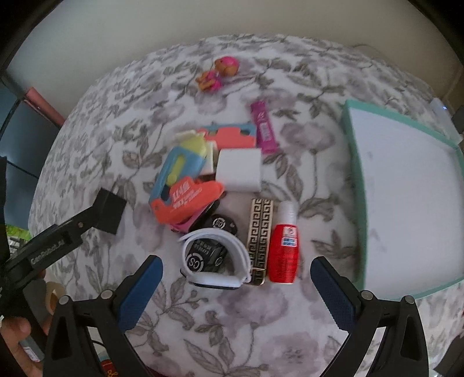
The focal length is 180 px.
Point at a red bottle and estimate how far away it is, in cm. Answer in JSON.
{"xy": [284, 255], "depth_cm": 14.6}
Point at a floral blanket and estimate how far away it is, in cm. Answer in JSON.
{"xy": [290, 319], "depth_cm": 14.3}
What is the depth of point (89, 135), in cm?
30.4
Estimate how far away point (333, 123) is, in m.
0.19
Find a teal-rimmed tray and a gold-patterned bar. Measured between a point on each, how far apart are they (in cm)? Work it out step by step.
Teal-rimmed tray: pixel (355, 174), depth ≈ 15.7 cm
Gold-patterned bar: pixel (259, 241), depth ≈ 15.8 cm
Offset across the image ≈ 12.4 cm
Depth offset = 15.8 - 15.7 = 0.1 cm
Straight-line distance = √(offset across the image² + depth offset²) = √(12.4² + 0.1²) = 12.4 cm
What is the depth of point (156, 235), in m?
0.19
